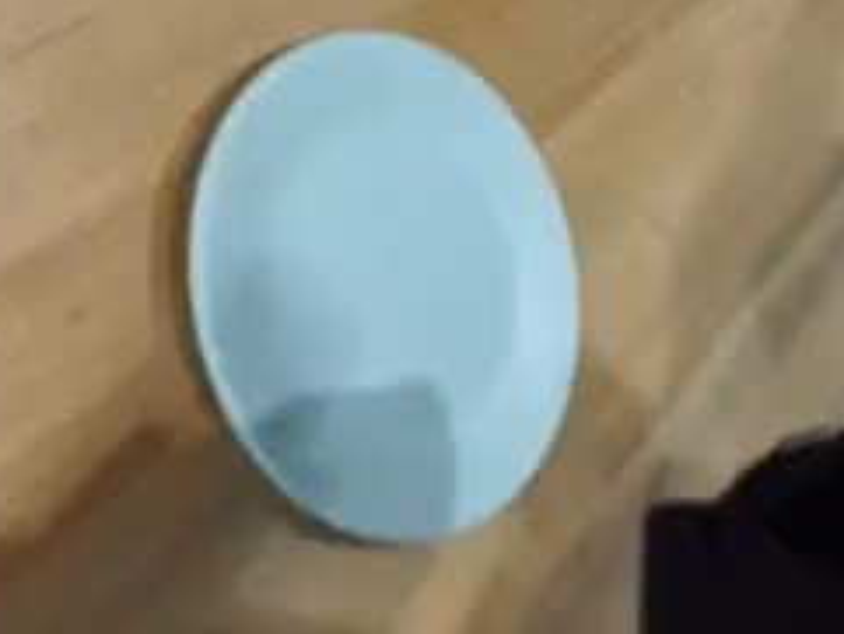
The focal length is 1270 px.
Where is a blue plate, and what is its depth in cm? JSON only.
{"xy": [379, 285], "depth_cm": 28.7}
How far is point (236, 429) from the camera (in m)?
0.25
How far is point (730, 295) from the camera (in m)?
0.41
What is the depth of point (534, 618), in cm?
32.4
